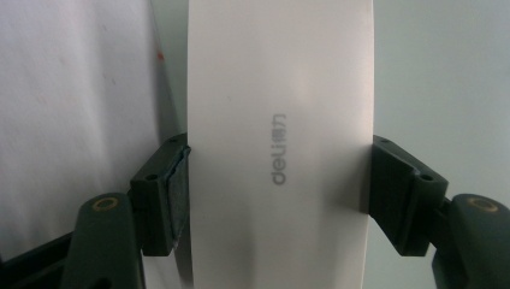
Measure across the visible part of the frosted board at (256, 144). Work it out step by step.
Actual size ≈ 6.0 cm
Edge pixels: (190, 144), (369, 144)
Size in the image = 369 - 190 = 179 px
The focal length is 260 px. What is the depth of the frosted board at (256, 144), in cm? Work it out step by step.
Depth = focal length * actual size / size in the image = 260 * 6.0 / 179 = 8.7 cm
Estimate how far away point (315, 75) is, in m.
0.086
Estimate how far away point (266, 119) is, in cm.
8.7
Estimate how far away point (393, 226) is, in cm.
7.7
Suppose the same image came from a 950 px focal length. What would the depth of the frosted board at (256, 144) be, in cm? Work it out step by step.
Depth = focal length * actual size / size in the image = 950 * 6.0 / 179 = 31.8 cm
